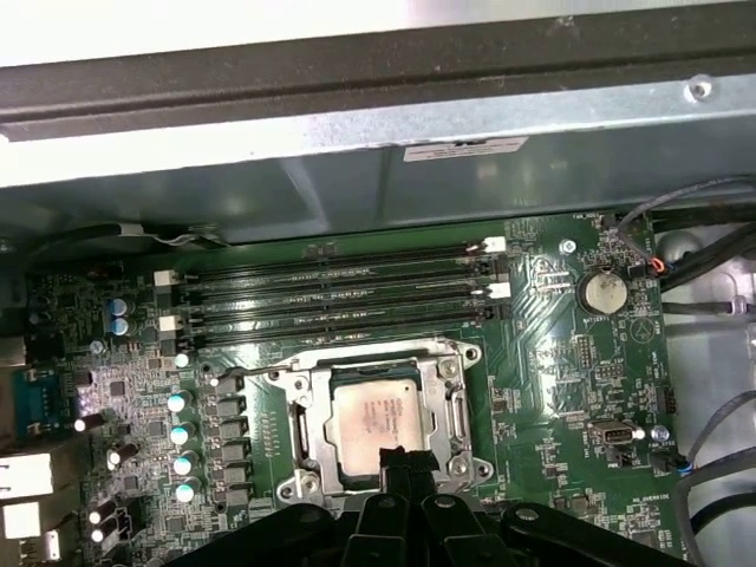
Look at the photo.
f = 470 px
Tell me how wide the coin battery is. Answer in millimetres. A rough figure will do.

23 millimeters

